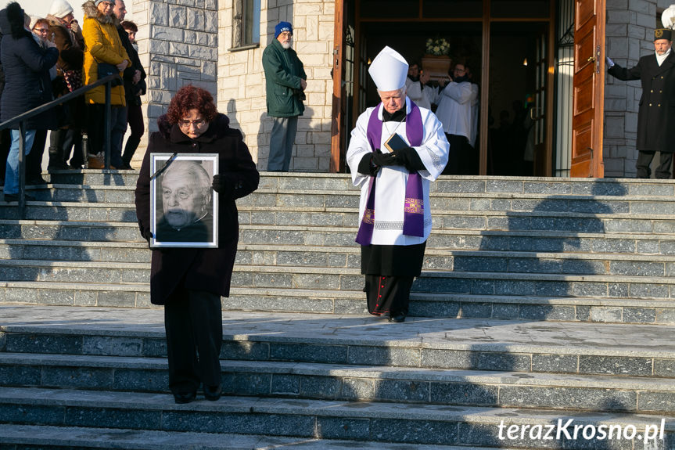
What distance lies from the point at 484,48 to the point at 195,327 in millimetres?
9185

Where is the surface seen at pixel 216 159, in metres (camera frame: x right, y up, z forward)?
(-0.66, 0.36, 4.75)

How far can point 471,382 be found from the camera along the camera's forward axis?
4938 millimetres

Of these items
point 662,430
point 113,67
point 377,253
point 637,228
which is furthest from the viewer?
point 113,67

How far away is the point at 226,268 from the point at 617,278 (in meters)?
3.44

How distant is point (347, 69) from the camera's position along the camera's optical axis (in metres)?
11.8

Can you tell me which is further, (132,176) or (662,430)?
(132,176)

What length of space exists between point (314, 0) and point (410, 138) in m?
6.38

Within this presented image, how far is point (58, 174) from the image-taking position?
9352mm

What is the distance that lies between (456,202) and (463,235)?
2.28 feet

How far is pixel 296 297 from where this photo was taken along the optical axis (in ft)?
22.4

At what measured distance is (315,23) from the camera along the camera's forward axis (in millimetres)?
12430

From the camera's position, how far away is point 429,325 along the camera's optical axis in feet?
20.4

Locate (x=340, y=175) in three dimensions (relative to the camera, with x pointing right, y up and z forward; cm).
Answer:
(3, 50, 886)

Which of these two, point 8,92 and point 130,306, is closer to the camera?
point 130,306

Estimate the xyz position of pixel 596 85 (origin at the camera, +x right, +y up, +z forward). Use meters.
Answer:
(3.01, 1.62, 10.11)

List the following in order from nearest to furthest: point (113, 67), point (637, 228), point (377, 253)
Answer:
point (377, 253)
point (637, 228)
point (113, 67)

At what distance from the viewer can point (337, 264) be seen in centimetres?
741

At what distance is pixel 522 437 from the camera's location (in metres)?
4.55

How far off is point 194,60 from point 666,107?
22.9ft

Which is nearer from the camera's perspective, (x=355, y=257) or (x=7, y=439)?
(x=7, y=439)

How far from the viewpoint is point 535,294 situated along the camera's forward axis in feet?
22.6

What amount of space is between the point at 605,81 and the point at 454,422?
847cm
